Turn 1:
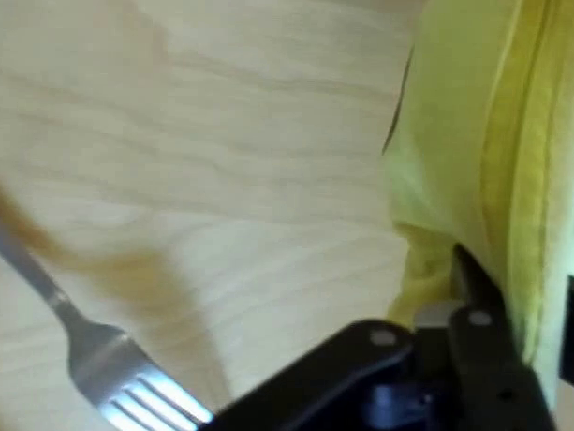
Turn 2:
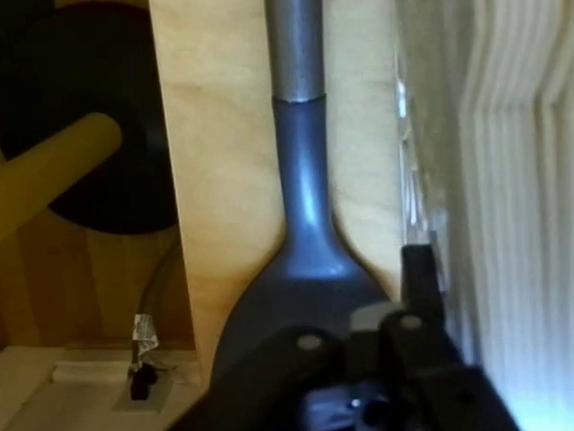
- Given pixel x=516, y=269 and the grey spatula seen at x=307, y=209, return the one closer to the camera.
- pixel x=516, y=269
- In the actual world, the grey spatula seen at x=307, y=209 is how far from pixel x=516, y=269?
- 14.1 centimetres
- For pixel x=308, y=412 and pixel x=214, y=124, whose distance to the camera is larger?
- pixel x=214, y=124
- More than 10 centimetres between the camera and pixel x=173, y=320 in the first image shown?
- yes
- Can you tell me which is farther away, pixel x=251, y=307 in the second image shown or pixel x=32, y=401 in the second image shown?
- pixel x=32, y=401 in the second image shown
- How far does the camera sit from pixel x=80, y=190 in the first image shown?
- 26.6 centimetres
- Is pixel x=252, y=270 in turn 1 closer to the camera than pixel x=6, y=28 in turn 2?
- yes
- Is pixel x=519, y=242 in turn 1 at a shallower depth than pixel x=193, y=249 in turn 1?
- yes
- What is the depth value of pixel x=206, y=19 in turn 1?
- 25.6 centimetres
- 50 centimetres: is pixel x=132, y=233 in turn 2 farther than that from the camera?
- yes
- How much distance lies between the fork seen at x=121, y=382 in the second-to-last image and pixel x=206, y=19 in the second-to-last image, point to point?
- 13.6 centimetres
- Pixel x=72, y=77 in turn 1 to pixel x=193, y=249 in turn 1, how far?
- 7.6 centimetres
